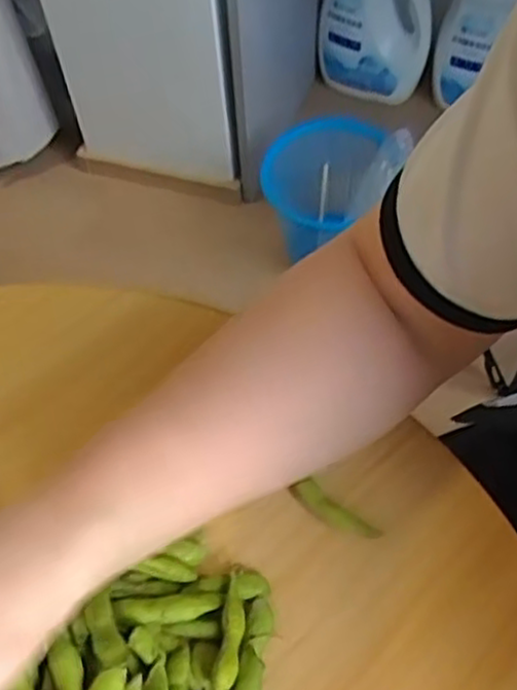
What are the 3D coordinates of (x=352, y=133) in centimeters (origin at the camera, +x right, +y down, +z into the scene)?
(16.1, -35.9, 134.2)

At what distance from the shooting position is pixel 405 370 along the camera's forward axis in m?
0.369

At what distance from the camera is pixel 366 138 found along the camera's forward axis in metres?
1.353

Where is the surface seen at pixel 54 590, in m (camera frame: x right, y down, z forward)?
(-0.069, 0.083, 0.254)

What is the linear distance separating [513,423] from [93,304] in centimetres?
31.9

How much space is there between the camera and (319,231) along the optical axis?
4.096 feet

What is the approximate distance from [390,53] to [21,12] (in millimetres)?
668

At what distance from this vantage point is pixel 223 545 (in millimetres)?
382

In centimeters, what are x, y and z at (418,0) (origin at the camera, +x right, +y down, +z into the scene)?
(28.9, -61.2, 142.2)

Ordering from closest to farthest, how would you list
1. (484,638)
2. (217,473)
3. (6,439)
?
(217,473)
(484,638)
(6,439)

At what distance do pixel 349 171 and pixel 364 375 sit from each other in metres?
1.062

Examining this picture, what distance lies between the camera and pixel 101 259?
1.542 m

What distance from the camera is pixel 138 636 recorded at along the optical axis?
12.97 inches

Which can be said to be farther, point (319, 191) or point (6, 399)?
point (319, 191)

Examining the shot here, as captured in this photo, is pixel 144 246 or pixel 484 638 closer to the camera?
pixel 484 638

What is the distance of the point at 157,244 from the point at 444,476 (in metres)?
1.197

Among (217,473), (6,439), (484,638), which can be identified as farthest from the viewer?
(6,439)

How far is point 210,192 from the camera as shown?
1513 mm

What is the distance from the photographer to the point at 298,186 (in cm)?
133.8

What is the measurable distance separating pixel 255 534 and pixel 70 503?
0.141m

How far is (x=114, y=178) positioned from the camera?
4.980 ft

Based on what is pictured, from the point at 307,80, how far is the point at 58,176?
54.4 centimetres
